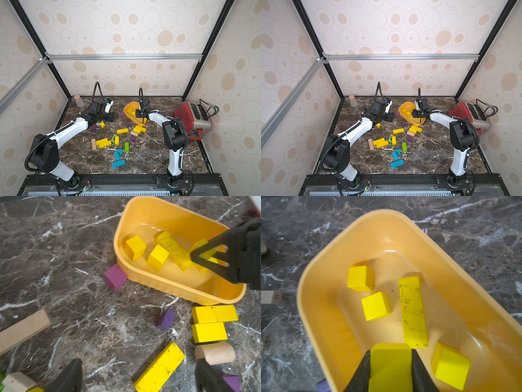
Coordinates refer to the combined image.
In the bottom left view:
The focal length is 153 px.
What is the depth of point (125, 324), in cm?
26.7
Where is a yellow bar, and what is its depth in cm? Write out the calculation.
Pixel: (159, 372)
Edge pixels: (150, 365), (168, 379)
Span in pixels = √((168 - 150)² + (379 - 365)²) = 23 px
Actual span ≈ 3.4 cm
Distance from the camera = focal length × actual span / span in pixels = 153 × 3.4 / 23 = 22.6 cm
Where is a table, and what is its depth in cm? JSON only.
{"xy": [40, 251], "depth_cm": 28.2}
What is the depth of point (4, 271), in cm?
25.6
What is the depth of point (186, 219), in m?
0.32
